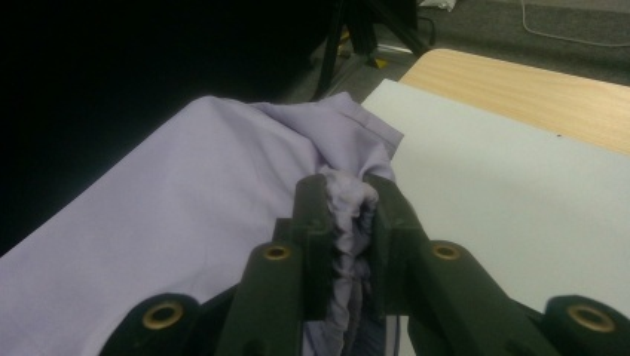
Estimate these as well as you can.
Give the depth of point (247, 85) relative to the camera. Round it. The photo places point (247, 85) at a depth of 130 cm.
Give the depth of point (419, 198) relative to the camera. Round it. The photo places point (419, 198) at a depth of 31 cm.
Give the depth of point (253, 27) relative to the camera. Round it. The photo places point (253, 27) at a depth of 120 cm.
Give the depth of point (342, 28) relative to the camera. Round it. The photo places point (342, 28) at a depth of 136 cm.
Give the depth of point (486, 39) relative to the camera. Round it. The photo places point (486, 39) at a depth of 132 cm.
